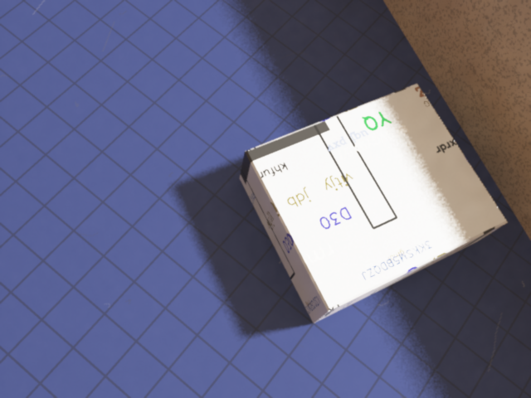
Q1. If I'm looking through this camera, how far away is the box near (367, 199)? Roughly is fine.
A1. about 212 millimetres

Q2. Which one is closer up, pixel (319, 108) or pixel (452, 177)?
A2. pixel (452, 177)

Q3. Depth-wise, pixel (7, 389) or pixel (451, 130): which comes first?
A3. pixel (7, 389)

